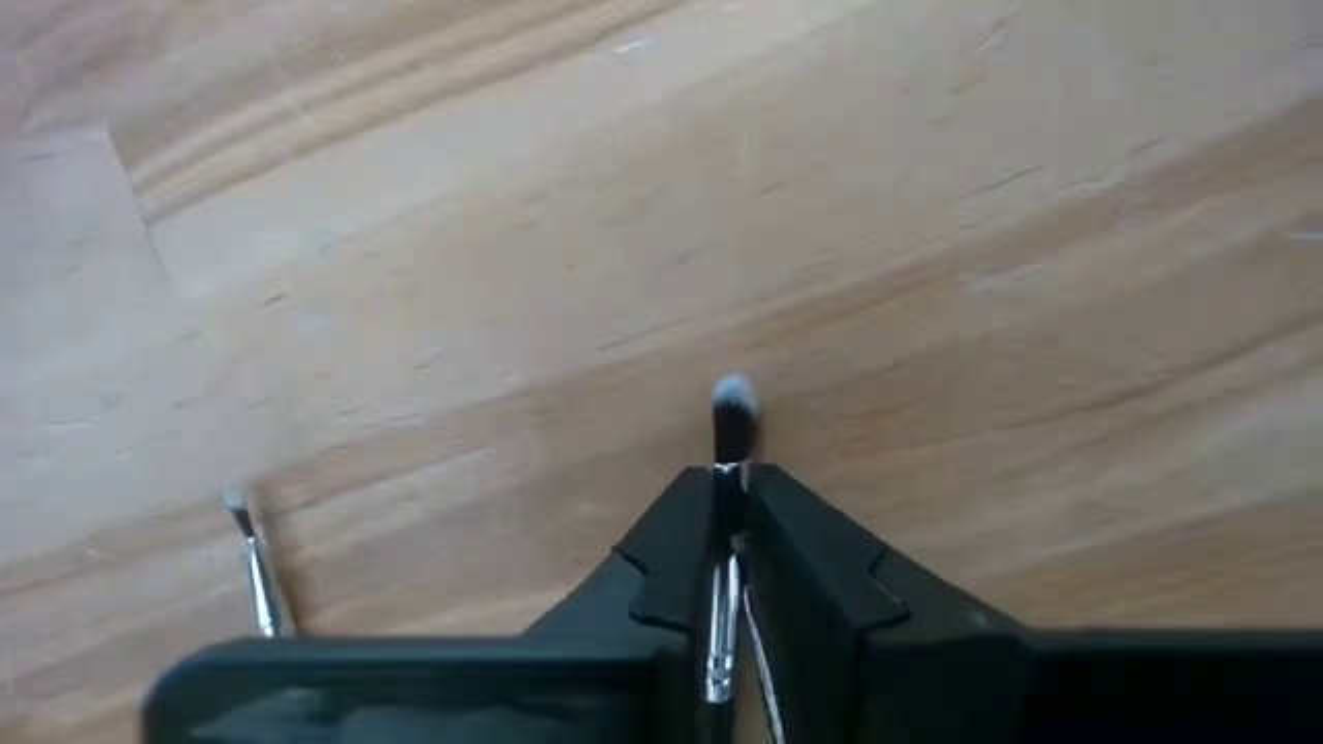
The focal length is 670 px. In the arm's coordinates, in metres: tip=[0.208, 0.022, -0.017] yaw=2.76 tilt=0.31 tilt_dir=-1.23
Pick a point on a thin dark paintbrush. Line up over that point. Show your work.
Thin dark paintbrush: at (728, 422)
Spot straight below the gripper: (741, 480)
Offset right in the image: about -0.002 m
Offset up in the image: about 0.010 m
Image right, in the arm's axes = (cos(yaw), sin(yaw)) = (cos(2.76), sin(2.76)) = (-0.928, 0.372)
Image up, in the arm's axes = (-sin(yaw), cos(yaw)) = (-0.372, -0.928)
Move = offset right * image right + offset up * image up = -0.002 * (-0.928, 0.372) + 0.010 * (-0.372, -0.928) = (-0.002, -0.010) m
Target = tip + move = (0.208, 0.022) + (-0.002, -0.010) = (0.206, 0.012) m
Distance to move = sqrt((-0.002)^2 + (-0.010)^2) = 0.010 m
Lined up already (within 0.02 m)? 0.010 < 0.02, so yes
